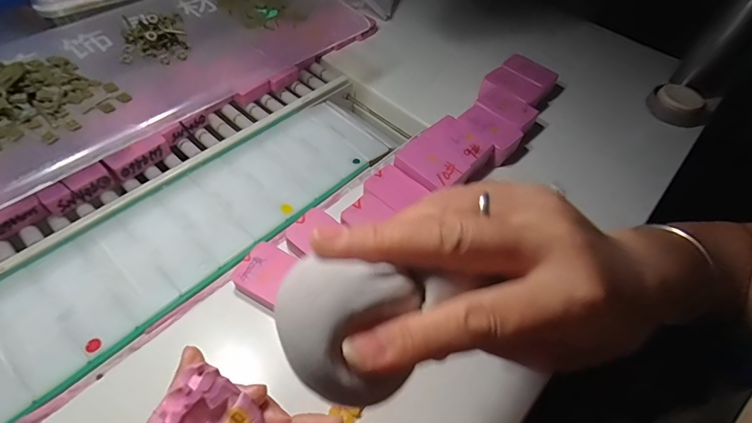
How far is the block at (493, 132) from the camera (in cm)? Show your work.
Endpoints: (474, 104), (511, 154)
Real size ≈ 7.3 cm
Apparent size = √((511 - 474)² + (154 - 104)²) = 62 px
Focal length ≈ 400 px
Distance from the camera = focal length · real size / apparent size = 400 · 7.3 / 62 = 47.1 cm
